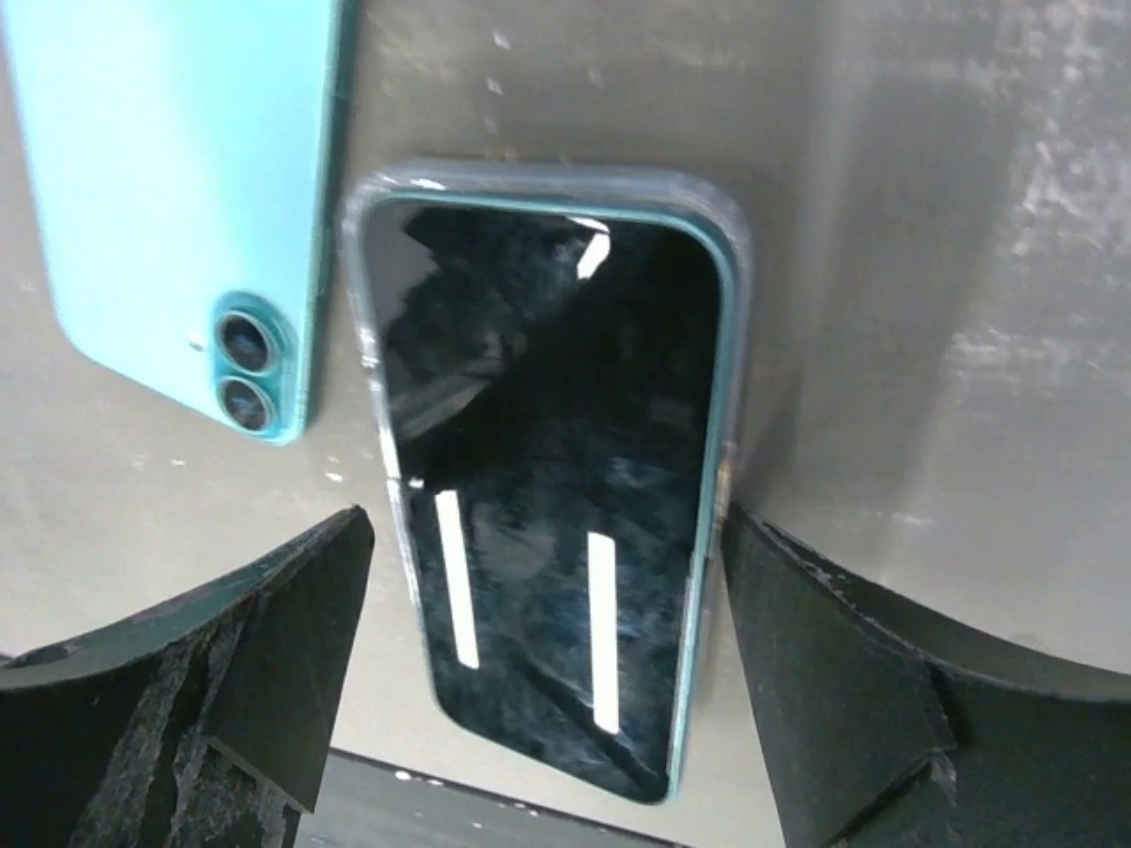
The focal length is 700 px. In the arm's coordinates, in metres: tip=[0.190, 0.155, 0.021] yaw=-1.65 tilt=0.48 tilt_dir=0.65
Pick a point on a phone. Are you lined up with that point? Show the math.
Phone: at (182, 119)
Going straight down, the gripper lands at: (548, 523)
Offset right in the image ≈ -0.078 m
Offset up in the image ≈ 0.077 m
Image right, in the arm's axes = (cos(yaw), sin(yaw)) = (cos(-1.65), sin(-1.65)) = (-0.079, -0.997)
Image up, in the arm's axes = (-sin(yaw), cos(yaw)) = (0.997, -0.079)
Move = offset right × image right + offset up × image up = -0.078 × (-0.079, -0.997) + 0.077 × (0.997, -0.079) = (0.083, 0.072) m
Goal = tip + move = (0.190, 0.155) + (0.083, 0.072) = (0.273, 0.227) m
Distance to move = √(0.083² + 0.072²) = 0.110 m
Lined up (within 0.02 m)? 0.110 ≥ 0.02, so no
